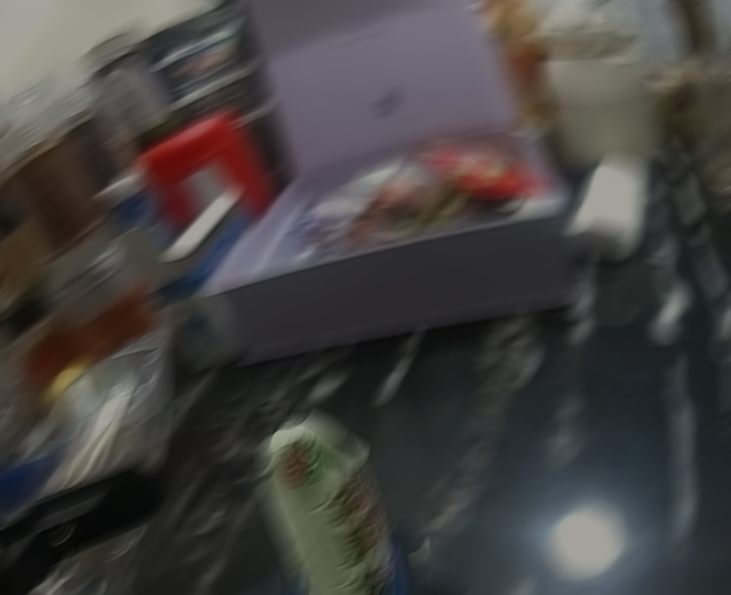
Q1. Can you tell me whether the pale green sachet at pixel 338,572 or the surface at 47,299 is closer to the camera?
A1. The pale green sachet at pixel 338,572.

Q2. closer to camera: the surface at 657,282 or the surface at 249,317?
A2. The surface at 657,282.

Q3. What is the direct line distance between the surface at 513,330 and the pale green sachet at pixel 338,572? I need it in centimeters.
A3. 21.1 cm.

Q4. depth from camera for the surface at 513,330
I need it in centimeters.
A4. 27.5 cm.

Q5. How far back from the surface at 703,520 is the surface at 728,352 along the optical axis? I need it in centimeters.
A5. 6.2 cm.

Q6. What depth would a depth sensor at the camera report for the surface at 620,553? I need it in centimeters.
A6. 14.6 cm.

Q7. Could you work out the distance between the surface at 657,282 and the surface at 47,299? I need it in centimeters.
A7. 41.6 cm.

